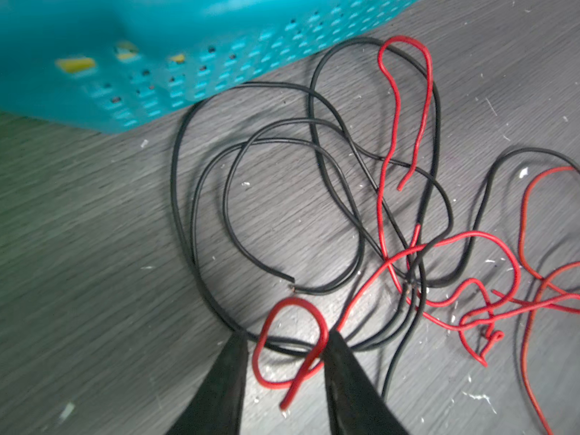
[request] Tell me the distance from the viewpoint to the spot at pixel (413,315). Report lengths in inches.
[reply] 6in.
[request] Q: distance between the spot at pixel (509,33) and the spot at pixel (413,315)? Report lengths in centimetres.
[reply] 24cm.
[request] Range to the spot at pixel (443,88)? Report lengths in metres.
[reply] 0.18m.
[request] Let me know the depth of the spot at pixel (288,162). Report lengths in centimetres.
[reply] 14cm.
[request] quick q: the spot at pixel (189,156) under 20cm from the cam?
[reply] Yes.
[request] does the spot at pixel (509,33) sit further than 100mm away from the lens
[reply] Yes.
